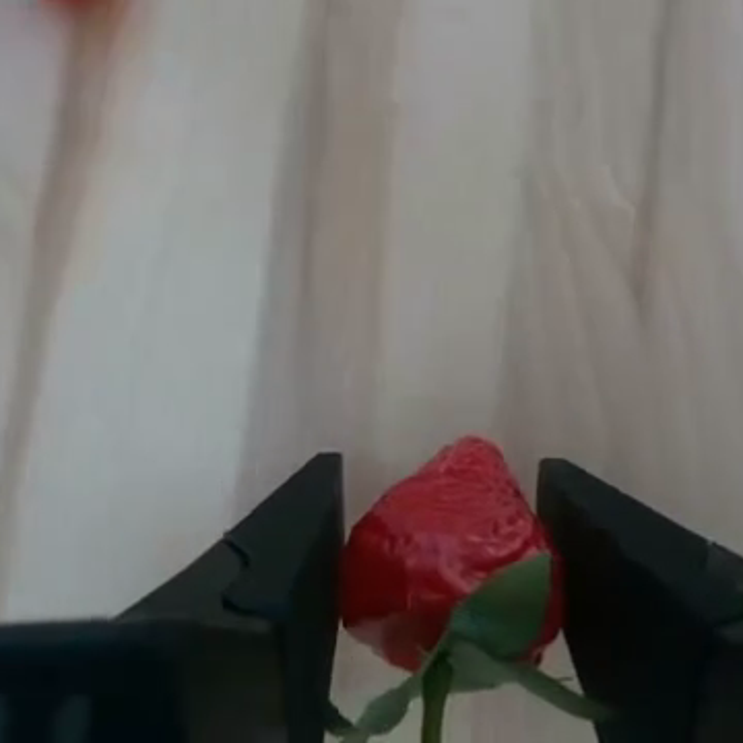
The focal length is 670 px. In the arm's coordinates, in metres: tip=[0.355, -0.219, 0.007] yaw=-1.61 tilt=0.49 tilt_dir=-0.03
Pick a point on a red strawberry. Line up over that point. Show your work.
Red strawberry: at (440, 556)
Where the gripper would land: (455, 493)
Error right in the image: about -0.004 m
Error up in the image: about -0.007 m
Image right, in the arm's axes = (cos(yaw), sin(yaw)) = (cos(-1.61), sin(-1.61)) = (-0.039, -0.999)
Image up, in the arm's axes = (-sin(yaw), cos(yaw)) = (0.999, -0.039)
Move = error right * image right + error up * image up = -0.004 * (-0.039, -0.999) + (-0.007) * (0.999, -0.039) = (-0.007, 0.004) m
New position = tip + move = (0.355, -0.219) + (-0.007, 0.004) = (0.348, -0.215) m
Length of the move = sqrt((-0.007)^2 + 0.004^2) = 0.008 m
Lined up before moving (within 0.02 m)? 0.008 < 0.02, so yes
